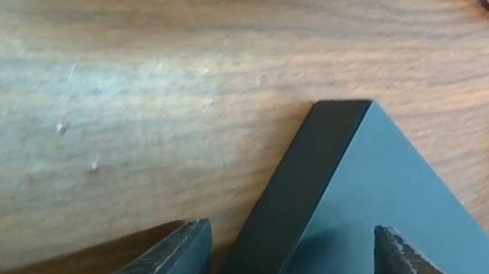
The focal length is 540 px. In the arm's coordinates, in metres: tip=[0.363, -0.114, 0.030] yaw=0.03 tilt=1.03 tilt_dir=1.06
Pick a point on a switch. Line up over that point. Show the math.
Switch: at (340, 267)
Going straight down, the gripper lands at: (290, 235)
Error right in the image ≈ 0.013 m
Error up in the image ≈ -0.010 m
Image right, in the arm's axes = (cos(yaw), sin(yaw)) = (cos(0.03), sin(0.03)) = (1.000, 0.030)
Image up, in the arm's axes = (-sin(yaw), cos(yaw)) = (-0.030, 1.000)
Move = error right × image right + error up × image up = 0.013 × (1.000, 0.030) + (-0.010) × (-0.030, 1.000) = (0.013, -0.010) m
Target = tip + move = (0.363, -0.114) + (0.013, -0.010) = (0.376, -0.124) m
Distance to move = √(0.013² + (-0.010)²) = 0.016 m
Lined up before moving (within 0.02 m)? 0.016 < 0.02, so yes
